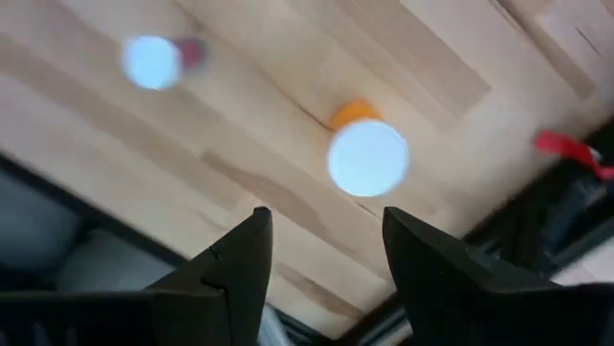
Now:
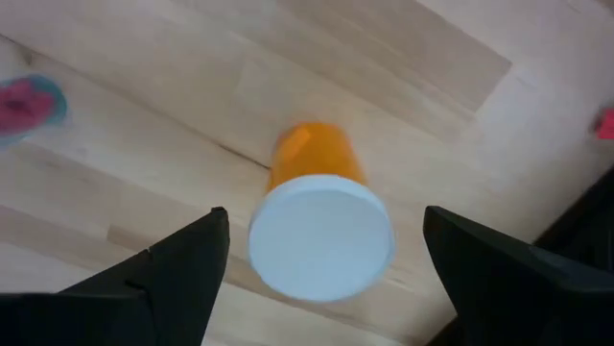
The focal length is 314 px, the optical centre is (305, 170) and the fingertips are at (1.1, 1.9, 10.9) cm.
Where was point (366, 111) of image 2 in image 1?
[395, 99]
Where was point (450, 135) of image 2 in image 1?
[445, 127]
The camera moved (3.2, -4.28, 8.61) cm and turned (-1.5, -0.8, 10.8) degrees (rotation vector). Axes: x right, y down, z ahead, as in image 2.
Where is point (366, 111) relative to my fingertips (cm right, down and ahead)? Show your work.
Match in image 1: (395, 99)
Lens distortion: small
Corrected for the turn = (395, 99) rotated by (1.5, 0.8, -10.8) degrees = (385, 74)
Shift in y = 74 − 111 = -37 px
Pixels from centre = 74 − 170 = -96 px
Depth = (focal length × move down − pixels from centre × move ahead) ÷ shift = (314 × (-4.28) − (-96) × 8.61) ÷ (-37) = (-1343.92 − (-826.56)) ÷ (-37) = -517.36 ÷ (-37) = 14.0 cm
Right of the camera = (x − centre x) × depth ÷ focal length = (366 − 305) × 14.0 ÷ 314 = 2.7 cm
Down from the camera = (y − centre y) × depth ÷ focal length = (111 − 170) × 14.0 ÷ 314 = -2.6 cm
Offset = (right, down, depth) − fingertips = (2.7, -2.6, 14.0) − (1.1, 1.9, 10.9) = (1.6, -4.5, 3.1) cm
Is that point where the fingertips would close? no
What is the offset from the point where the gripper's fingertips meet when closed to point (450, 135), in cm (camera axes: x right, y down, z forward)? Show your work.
Match in image 1: (445, 127)
Lens distortion: small
Corrected for the turn = (445, 127) rotated by (1.5, 0.8, -10.8) degrees = (440, 92)
Shift in y = 92 − 135 = -43 px
Pixels from centre = 92 − 170 = -78 px
Depth = (focal length × move down − pixels from centre × move ahead) ÷ shift = (314 × (-4.28) − (-78) × 8.61) ÷ (-43) = (-1343.92 − (-671.58)) ÷ (-43) = -672.34 ÷ (-43) = 15.6 cm
Right of the camera = (x − centre x) × depth ÷ focal length = (450 − 305) × 15.6 ÷ 314 = 7.2 cm
Down from the camera = (y − centre y) × depth ÷ focal length = (135 − 170) × 15.6 ÷ 314 = -1.7 cm
Offset = (right, down, depth) − fingertips = (7.2, -1.7, 15.6) − (1.1, 1.9, 10.9) = (6.1, -3.6, 4.7) cm
Is that point where the fingertips would close? no
